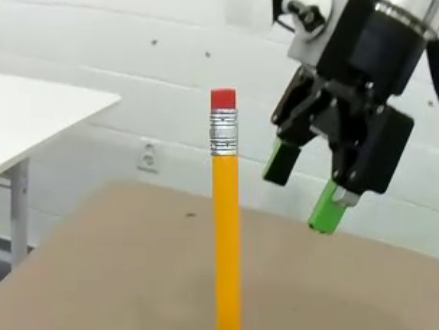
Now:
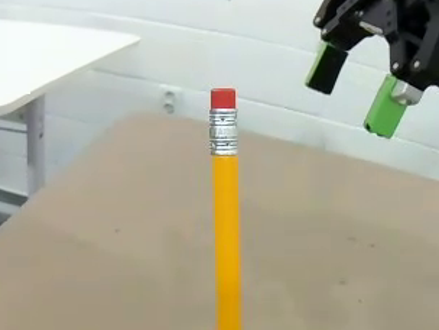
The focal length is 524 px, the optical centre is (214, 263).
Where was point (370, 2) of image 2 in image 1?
[319, 108]
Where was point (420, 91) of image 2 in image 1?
[358, 196]
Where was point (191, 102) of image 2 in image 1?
[171, 153]
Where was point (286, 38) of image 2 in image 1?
[263, 94]
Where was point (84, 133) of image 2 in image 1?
[66, 182]
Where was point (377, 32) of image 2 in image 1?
[324, 137]
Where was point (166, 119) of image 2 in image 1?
[143, 187]
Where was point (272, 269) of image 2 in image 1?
out of view
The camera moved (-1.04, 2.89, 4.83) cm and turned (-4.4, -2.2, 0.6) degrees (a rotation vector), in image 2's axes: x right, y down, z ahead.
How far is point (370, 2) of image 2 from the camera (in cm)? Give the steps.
Match in image 1: (319, 108)
Lens distortion: too large to triangulate
Depth by eye ≈ 31.7 cm
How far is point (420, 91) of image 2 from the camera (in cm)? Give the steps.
Match in image 1: (358, 196)
Lens distortion: too large to triangulate
Depth by eye ≈ 28.7 cm
